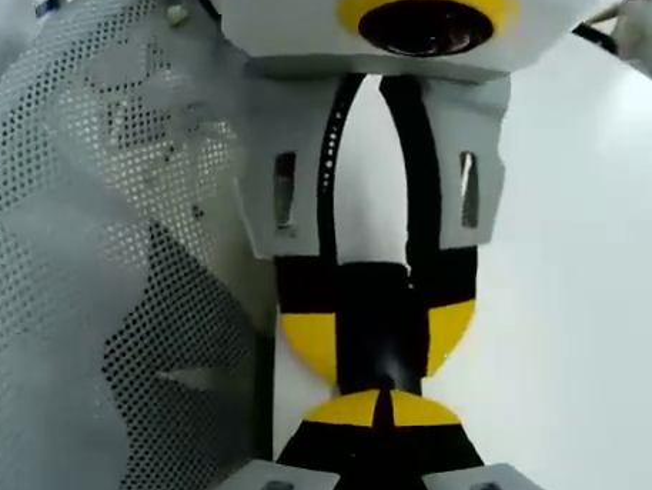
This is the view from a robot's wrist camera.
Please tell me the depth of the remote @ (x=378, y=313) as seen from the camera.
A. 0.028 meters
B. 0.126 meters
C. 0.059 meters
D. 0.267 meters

B

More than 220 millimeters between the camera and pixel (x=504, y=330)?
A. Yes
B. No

B

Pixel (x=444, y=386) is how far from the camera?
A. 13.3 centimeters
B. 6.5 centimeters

A

